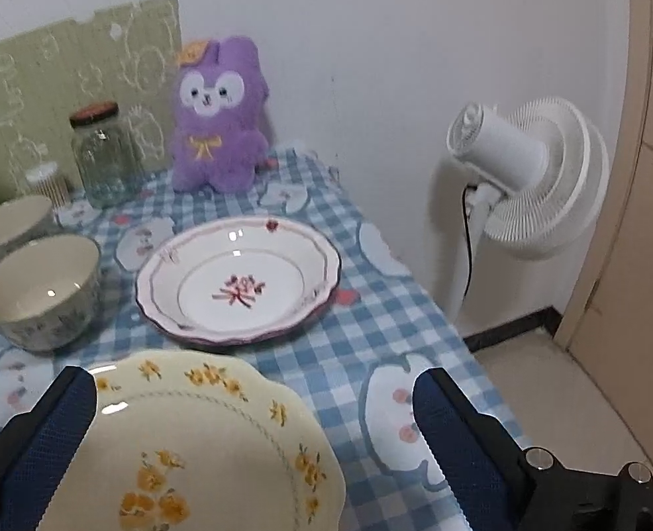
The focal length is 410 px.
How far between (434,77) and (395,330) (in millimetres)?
539

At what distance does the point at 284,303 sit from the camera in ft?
1.134

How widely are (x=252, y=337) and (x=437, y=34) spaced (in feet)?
2.059

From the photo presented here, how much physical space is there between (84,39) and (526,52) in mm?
820

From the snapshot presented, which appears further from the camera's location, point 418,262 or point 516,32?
point 418,262

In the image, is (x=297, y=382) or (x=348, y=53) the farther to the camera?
(x=348, y=53)

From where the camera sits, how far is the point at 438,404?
0.321ft

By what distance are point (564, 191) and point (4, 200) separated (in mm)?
902

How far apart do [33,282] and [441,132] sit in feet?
2.338

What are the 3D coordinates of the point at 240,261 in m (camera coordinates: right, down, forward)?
(-0.084, -0.003, 0.394)

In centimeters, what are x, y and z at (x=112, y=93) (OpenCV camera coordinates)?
(-31.0, -26.1, 51.0)

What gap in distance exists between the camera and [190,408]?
9.75 inches

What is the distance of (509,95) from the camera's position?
741 mm

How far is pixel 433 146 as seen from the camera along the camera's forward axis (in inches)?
29.57

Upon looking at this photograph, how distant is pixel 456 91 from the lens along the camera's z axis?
2.294 ft

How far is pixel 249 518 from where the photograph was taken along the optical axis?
0.195 metres

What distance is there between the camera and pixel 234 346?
0.312 m

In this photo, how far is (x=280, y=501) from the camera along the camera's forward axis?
0.202 meters

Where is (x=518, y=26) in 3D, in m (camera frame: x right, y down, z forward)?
(0.411, -0.469, 0.657)

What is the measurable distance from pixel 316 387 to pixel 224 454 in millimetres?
82

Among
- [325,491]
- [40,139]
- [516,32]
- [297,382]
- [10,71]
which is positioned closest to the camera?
[325,491]

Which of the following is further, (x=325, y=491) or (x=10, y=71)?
(x=10, y=71)

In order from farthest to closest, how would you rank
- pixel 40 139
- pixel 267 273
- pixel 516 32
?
1. pixel 516 32
2. pixel 40 139
3. pixel 267 273
